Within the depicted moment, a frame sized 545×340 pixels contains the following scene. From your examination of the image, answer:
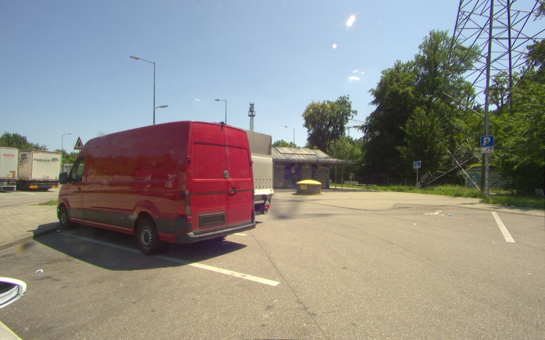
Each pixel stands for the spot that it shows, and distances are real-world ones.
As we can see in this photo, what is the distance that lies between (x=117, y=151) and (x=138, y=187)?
4.50ft

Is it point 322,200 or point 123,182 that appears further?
point 322,200

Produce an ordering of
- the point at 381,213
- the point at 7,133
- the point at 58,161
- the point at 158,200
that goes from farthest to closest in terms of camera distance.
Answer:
the point at 7,133 → the point at 58,161 → the point at 381,213 → the point at 158,200

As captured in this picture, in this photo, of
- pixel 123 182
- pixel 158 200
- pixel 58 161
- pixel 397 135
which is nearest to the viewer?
pixel 158 200

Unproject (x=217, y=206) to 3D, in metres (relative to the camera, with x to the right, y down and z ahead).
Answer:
(-1.06, 0.57, 5.29)

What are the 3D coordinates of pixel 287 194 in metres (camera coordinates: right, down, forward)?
(1.15, 1.43, 21.21)

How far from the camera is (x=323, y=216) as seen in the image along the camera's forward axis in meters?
10.8

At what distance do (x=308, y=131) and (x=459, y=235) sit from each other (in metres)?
62.2

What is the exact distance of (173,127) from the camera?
5.23m

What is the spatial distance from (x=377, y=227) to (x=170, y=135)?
21.2ft

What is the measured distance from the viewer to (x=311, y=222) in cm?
942

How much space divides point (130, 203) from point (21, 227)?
4.56 m

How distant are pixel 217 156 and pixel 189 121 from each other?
0.81m

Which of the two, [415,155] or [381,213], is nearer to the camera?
[381,213]

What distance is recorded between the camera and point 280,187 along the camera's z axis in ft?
95.5

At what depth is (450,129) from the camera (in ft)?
159

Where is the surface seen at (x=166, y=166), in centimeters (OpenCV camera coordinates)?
(-198, -16, 519)

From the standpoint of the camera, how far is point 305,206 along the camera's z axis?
14.7 metres

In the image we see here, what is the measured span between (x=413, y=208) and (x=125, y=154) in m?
12.5

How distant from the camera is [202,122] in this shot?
204 inches

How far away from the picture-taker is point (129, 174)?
594cm

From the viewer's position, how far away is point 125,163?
6.07 meters
